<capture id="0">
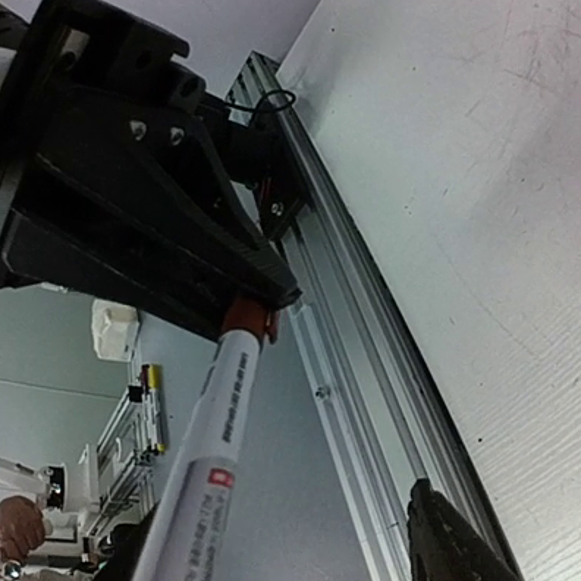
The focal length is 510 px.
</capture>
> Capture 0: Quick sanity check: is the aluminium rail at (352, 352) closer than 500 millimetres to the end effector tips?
Yep.
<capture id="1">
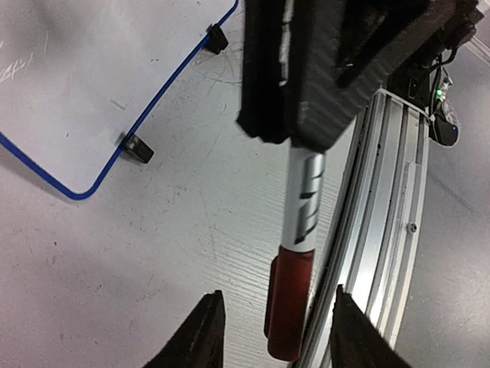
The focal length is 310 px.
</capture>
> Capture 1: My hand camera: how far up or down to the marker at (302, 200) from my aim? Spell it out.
Up by forty-two millimetres.
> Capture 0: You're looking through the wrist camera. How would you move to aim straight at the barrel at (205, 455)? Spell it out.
Left by seventeen millimetres and up by twenty-four millimetres.
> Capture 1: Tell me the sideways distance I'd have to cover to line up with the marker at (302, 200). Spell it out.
Right by five millimetres.
